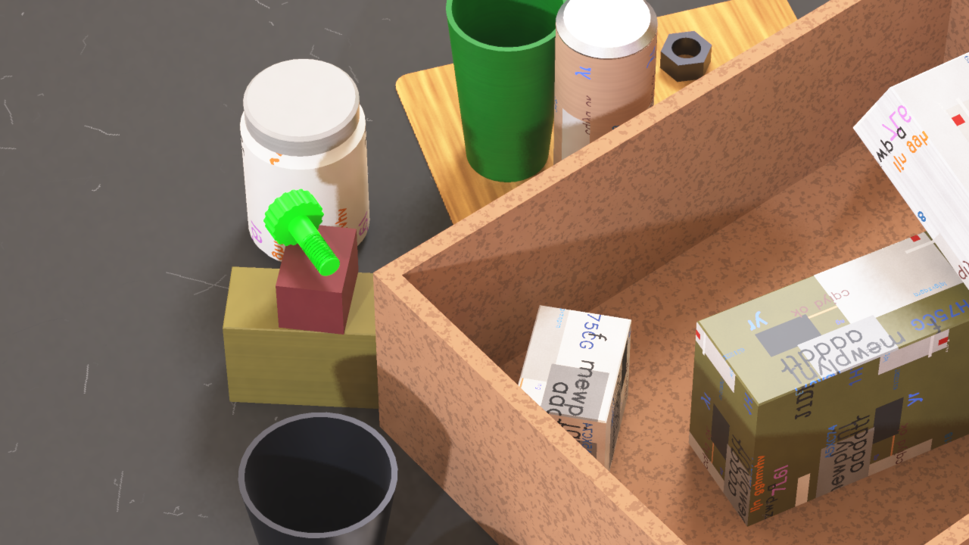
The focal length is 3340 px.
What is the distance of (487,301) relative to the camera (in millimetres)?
1701

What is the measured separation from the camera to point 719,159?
1.767 metres

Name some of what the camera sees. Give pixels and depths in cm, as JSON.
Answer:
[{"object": "box", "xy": [832, 378], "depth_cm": 161.9}]

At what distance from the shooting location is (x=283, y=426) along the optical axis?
1630 mm

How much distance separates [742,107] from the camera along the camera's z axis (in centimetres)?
175.0

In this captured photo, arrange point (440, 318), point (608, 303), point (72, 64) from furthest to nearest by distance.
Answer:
point (72, 64), point (608, 303), point (440, 318)

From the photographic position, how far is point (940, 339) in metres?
1.641

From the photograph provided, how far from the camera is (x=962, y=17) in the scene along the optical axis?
1826 millimetres

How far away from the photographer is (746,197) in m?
1.810

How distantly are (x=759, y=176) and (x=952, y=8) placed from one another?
0.144 metres

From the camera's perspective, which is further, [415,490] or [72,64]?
[72,64]

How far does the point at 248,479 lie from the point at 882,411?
317 mm

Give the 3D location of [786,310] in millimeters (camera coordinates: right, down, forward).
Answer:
(149, 19, 1645)

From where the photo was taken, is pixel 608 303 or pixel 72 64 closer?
pixel 608 303

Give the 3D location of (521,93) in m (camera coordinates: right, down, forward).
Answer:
(0.020, -0.095, 1.780)

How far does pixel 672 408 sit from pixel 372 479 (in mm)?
179

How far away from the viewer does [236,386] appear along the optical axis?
1.729 m

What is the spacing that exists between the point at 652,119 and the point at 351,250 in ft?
0.550
